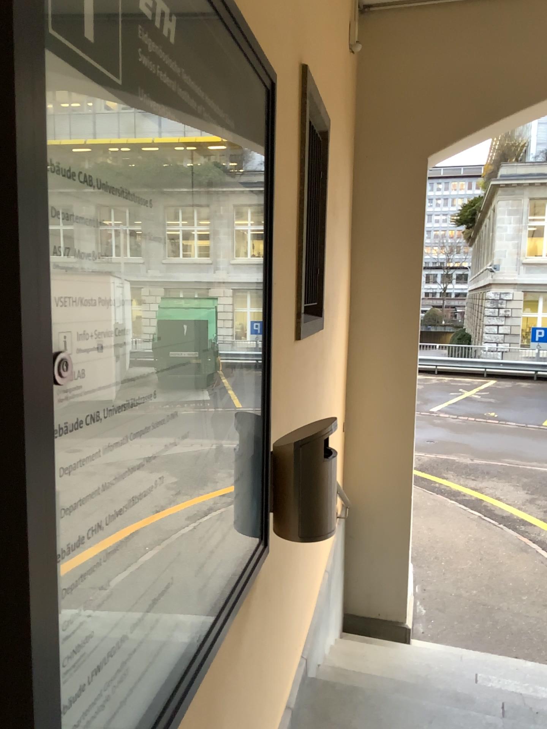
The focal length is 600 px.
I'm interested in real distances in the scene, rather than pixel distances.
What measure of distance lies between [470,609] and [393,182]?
10.9 ft

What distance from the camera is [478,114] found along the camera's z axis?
3.69m

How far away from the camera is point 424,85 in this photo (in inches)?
149

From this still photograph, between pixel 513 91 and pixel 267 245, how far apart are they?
9.03 feet

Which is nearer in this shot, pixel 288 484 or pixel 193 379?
pixel 193 379

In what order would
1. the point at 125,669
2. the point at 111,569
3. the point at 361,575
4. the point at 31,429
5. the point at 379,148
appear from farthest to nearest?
the point at 361,575 > the point at 379,148 > the point at 125,669 > the point at 111,569 > the point at 31,429

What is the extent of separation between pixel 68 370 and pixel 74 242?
13 cm

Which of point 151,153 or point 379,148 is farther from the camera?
point 379,148

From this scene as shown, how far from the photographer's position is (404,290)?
13.0ft

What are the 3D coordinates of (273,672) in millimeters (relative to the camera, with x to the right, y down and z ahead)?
(4, 992, 1892)

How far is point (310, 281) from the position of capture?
2.48 metres

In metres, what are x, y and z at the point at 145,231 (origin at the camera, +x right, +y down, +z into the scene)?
(-0.17, -0.16, 0.78)

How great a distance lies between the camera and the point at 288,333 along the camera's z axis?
1.95m

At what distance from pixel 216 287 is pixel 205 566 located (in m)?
0.50

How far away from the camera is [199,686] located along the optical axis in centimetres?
115

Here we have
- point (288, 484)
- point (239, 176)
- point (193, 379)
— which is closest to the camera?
point (193, 379)

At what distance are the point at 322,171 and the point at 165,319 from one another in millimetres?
1895

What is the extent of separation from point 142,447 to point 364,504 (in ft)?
11.5

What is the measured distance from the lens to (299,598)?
2.23 metres

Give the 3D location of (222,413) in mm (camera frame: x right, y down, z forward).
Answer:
(-97, 109, 1166)

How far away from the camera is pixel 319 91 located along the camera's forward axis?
245cm

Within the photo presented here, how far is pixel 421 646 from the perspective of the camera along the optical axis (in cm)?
392

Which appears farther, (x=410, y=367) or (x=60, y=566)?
(x=410, y=367)
